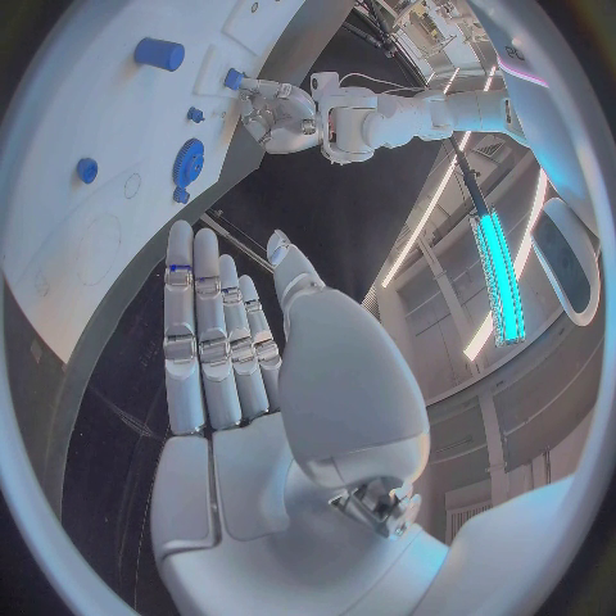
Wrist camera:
Depth-wise, the spot at pixel (442, 327) exceeds the spot at pixel (359, 258) by 0.849 m.
From the camera's viewpoint, the farther of the spot at pixel (313, 193) and the spot at pixel (367, 216) is the spot at pixel (367, 216).
The vector from the spot at pixel (313, 193) to the spot at pixel (442, 327) has a length of 2.483 m.
Given the spot at pixel (308, 216) and the spot at pixel (198, 213), the farther one from the lens is the spot at pixel (308, 216).
Relative to the camera, the spot at pixel (440, 211) sits at a depth of 2.250 m.
The 3D distance between the spot at pixel (367, 216) and the spot at pixel (198, 213) comes to 1.103 m.
distance from the spot at pixel (359, 258) to the spot at pixel (440, 211) is roughly 2.428 m
